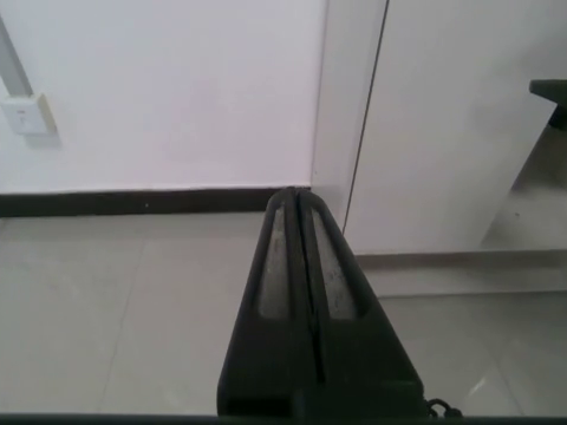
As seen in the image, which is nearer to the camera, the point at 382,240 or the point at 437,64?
the point at 437,64

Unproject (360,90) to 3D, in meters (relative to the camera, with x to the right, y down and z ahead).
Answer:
(0.072, -0.115, 0.365)

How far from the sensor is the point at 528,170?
65.8cm

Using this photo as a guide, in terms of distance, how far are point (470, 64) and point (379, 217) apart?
19.3cm

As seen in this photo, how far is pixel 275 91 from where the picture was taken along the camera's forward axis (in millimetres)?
576

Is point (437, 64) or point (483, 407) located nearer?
point (437, 64)

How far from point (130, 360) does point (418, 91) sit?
479 millimetres

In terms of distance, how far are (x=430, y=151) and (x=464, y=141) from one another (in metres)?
0.037

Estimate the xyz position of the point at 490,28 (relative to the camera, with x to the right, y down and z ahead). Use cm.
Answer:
(18.1, -16.1, 34.5)

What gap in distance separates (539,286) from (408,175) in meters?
0.373

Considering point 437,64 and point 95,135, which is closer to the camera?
point 437,64

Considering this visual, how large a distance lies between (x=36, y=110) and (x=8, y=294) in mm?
282

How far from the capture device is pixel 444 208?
483 millimetres

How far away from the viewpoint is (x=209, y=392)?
18.98 inches

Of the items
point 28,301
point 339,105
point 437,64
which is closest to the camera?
point 437,64

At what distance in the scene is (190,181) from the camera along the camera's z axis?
0.658 m

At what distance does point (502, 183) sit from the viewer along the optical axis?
0.466m

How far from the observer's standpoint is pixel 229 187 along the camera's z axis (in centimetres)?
67.4

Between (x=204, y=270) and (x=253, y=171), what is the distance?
187 millimetres

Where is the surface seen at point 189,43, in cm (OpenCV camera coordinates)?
(-12.9, -23.3, 52.2)

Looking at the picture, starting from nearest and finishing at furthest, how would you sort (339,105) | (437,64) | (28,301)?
(437,64), (339,105), (28,301)

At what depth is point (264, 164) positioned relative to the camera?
656 millimetres

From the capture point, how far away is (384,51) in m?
0.343
